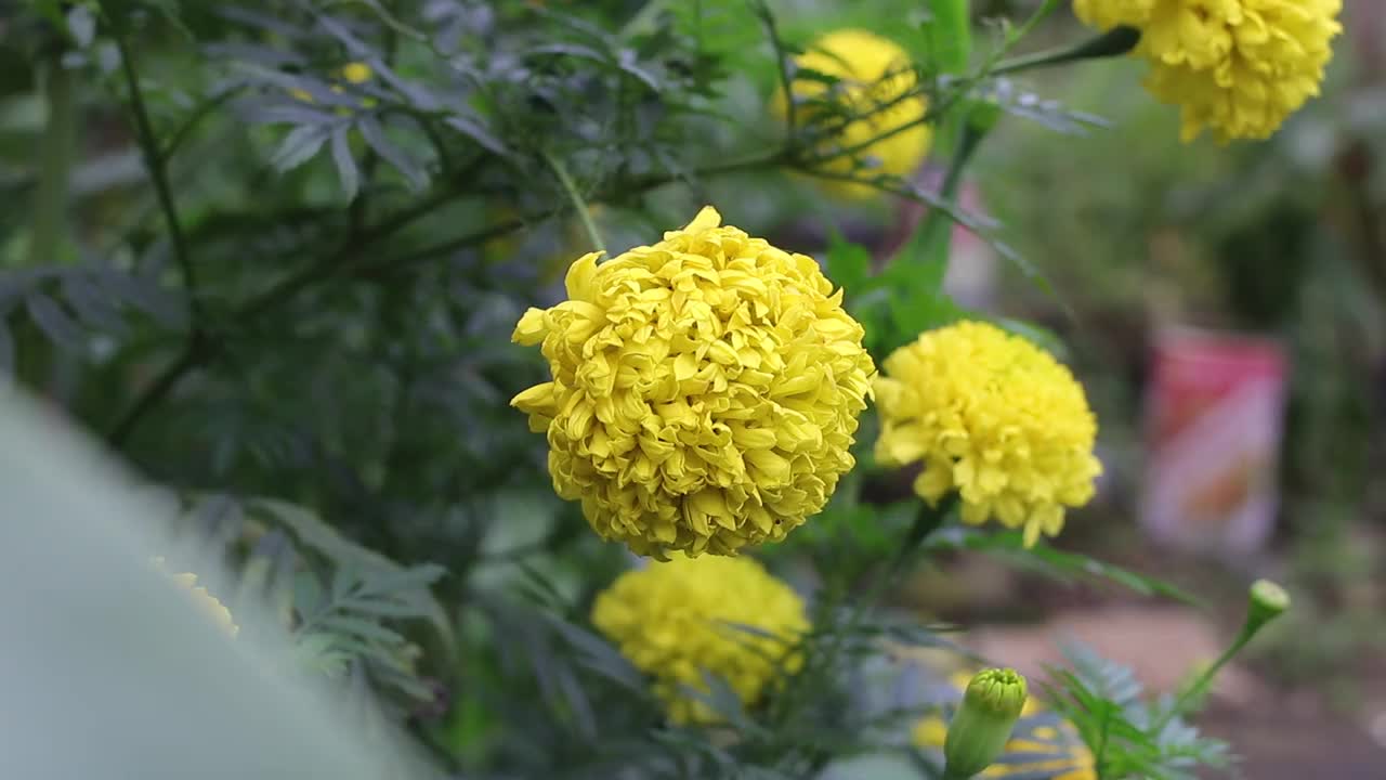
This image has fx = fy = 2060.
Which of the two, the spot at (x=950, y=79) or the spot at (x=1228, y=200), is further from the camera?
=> Looking at the spot at (x=950, y=79) and the spot at (x=1228, y=200), the one further back is the spot at (x=1228, y=200).
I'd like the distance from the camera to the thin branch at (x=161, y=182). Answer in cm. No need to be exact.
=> Measured from the camera, the thin branch at (x=161, y=182) is 53 cm away.
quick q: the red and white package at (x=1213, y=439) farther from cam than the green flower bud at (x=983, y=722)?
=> yep
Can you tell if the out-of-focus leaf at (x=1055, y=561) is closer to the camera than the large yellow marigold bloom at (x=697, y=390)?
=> nope
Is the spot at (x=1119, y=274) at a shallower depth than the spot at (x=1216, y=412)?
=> nope
